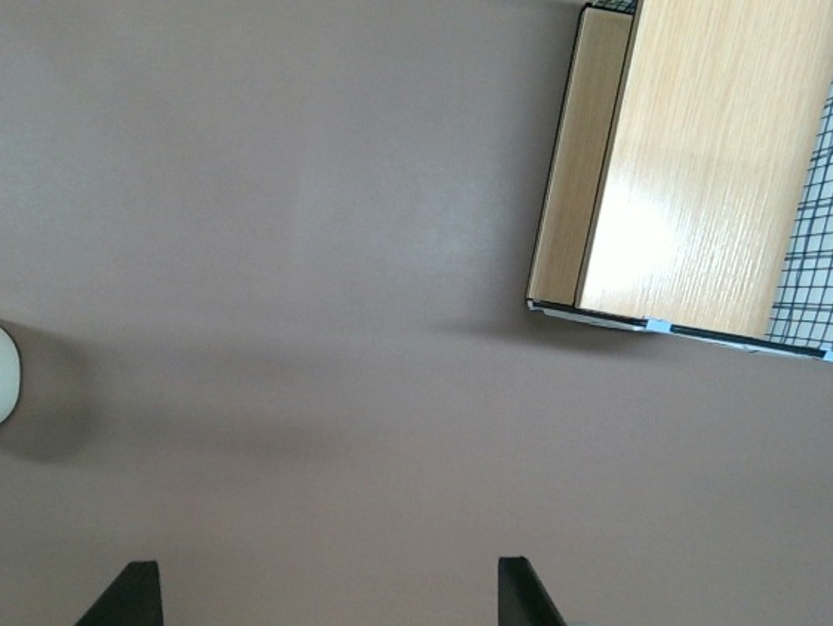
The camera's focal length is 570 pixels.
tell me up or down in the wrist image to point at the box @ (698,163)
The gripper should go up.

How far does the box sit to either side of the jaws?
Best guess: 10.0 inches to the right.

Given the gripper's current pointing direction, how far ahead of the fingertips is the box?
Roughly 11.6 inches ahead of the tips.

